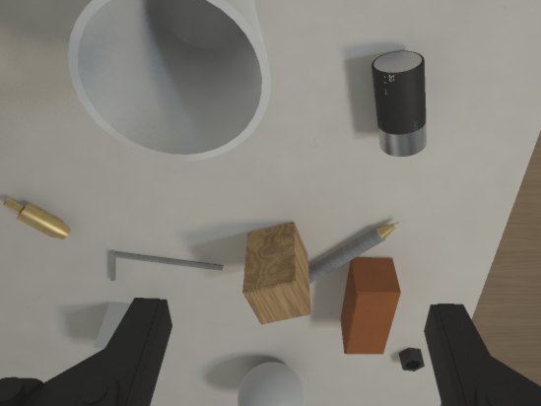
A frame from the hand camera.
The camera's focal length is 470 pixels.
[request] Does reaching the block at [277, 274] mean moving the hand left or right? Tell me briefly.
[reply] The block at [277, 274]? left.
[request] Does reaching the plug at [38, 219] mean moving the hand left or right? Tell me briefly.
[reply] The plug at [38, 219]? left.
[request] Does reaching the block at [369, 304] mean moving the hand left or right? Tell me briefly.
[reply] The block at [369, 304]? right.
[request] Does reaching the battery at [400, 102] mean moving the hand left or right? Tell me briefly.
[reply] The battery at [400, 102]? right.
[request] Does reaching the cup at [173, 59] mean moving the hand left or right? Tell me briefly.
[reply] The cup at [173, 59]? left.
